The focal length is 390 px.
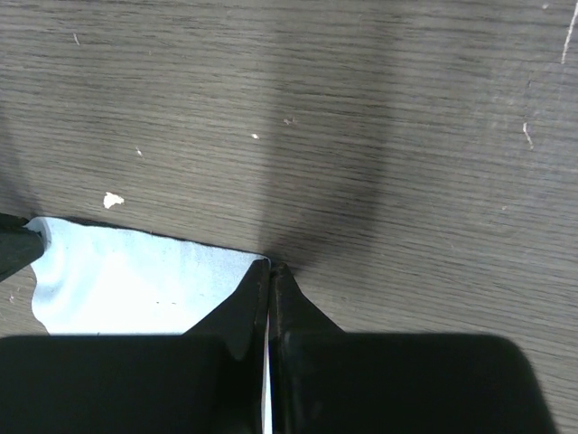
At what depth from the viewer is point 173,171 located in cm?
13.9

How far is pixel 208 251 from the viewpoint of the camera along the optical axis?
15.4cm

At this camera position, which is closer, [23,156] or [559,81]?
[559,81]

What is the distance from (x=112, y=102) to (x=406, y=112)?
0.096 meters

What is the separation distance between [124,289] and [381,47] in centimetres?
14.6

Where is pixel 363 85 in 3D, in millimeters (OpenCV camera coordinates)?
(21, -37, 111)

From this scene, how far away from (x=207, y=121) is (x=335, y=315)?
0.286 ft

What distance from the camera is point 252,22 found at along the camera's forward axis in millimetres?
109

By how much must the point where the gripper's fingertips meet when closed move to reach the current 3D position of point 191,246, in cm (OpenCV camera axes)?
(-3.0, -0.8, 0.5)

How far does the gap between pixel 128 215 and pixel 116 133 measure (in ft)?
0.112

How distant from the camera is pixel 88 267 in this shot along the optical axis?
17.4cm

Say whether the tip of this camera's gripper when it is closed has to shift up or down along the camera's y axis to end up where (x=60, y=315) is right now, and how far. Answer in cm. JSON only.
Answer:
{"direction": "down", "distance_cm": 3.1}

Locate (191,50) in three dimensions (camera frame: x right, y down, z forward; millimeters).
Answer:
(-29, -50, 117)

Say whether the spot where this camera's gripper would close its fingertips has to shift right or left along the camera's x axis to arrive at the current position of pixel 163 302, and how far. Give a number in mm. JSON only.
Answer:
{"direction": "left", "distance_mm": 49}

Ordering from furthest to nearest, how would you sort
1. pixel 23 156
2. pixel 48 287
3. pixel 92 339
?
pixel 48 287, pixel 23 156, pixel 92 339

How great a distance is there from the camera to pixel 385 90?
4.34 inches

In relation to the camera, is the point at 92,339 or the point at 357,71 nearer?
the point at 92,339

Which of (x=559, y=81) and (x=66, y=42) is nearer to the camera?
(x=559, y=81)

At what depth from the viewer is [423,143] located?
11.5 centimetres

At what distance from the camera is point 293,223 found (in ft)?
0.454

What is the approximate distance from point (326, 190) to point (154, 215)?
69mm

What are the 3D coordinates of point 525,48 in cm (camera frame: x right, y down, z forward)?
(5.8, -4.2, 9.8)

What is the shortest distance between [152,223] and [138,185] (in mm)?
16

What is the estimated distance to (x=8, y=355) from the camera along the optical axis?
0.032 meters

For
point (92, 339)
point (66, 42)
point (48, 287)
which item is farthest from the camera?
point (48, 287)

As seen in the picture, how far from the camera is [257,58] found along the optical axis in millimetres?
114

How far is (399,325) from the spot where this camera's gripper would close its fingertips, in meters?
0.055
